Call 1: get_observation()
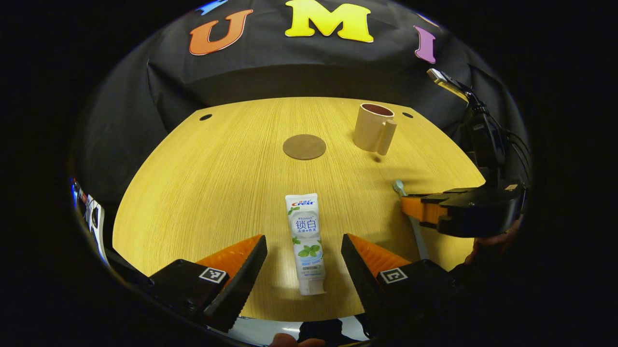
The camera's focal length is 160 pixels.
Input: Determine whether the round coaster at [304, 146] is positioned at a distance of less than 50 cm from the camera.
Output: yes
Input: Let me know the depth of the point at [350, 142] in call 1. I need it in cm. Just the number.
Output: 32.2
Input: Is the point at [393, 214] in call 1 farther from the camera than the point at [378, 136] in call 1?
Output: no
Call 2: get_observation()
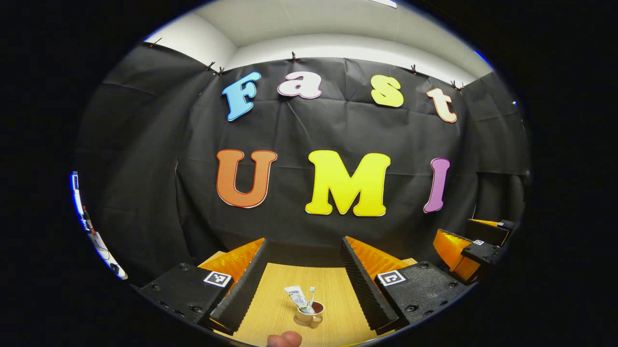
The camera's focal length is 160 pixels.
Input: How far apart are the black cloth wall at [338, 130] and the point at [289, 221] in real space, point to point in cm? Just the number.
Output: 46.3
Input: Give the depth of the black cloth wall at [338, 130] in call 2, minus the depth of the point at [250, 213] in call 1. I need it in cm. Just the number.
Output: 39.8
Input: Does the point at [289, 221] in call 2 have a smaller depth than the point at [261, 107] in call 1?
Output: no
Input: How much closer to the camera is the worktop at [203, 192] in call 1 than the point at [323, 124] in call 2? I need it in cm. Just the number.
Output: 38.7
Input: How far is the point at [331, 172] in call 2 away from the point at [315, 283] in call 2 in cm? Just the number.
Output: 51.9
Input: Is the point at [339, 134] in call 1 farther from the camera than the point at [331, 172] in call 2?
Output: no
